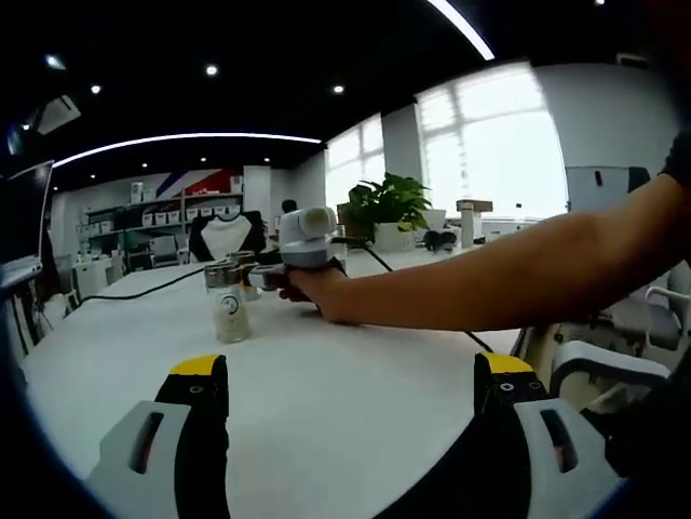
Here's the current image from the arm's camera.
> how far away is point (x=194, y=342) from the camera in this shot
Approx. 209 millimetres.
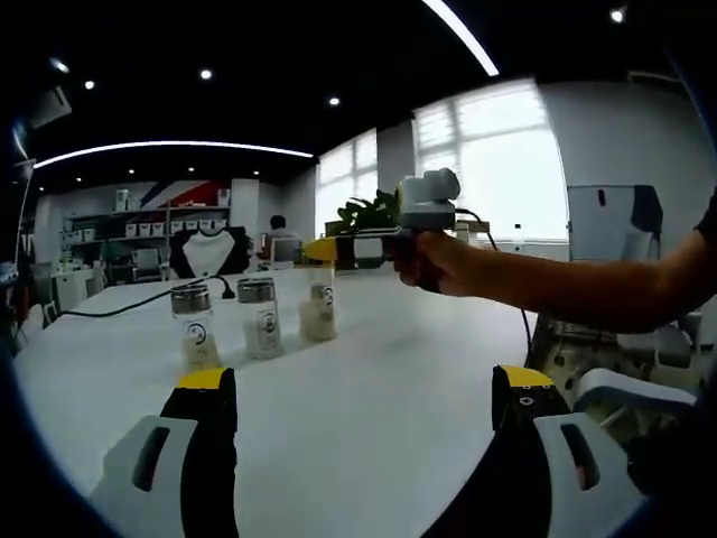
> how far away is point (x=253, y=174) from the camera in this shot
Approx. 4779 millimetres.
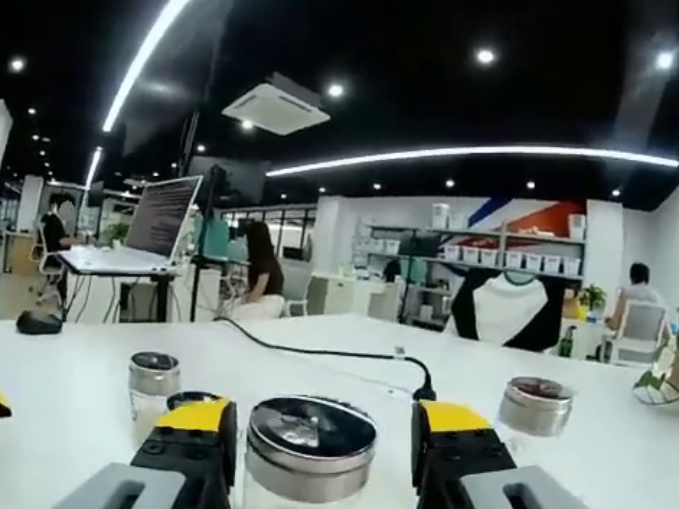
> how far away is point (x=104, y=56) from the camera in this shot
Approx. 2012 millimetres.
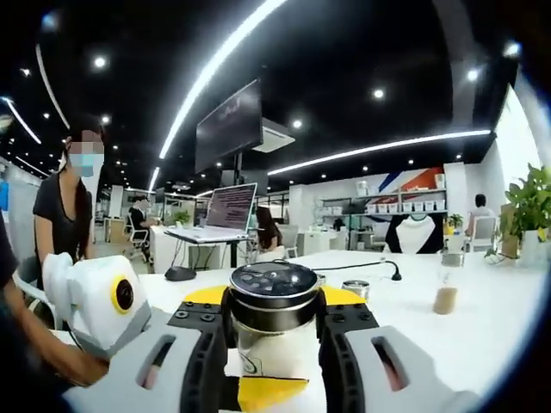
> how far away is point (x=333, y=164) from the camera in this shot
Approx. 5207 millimetres.
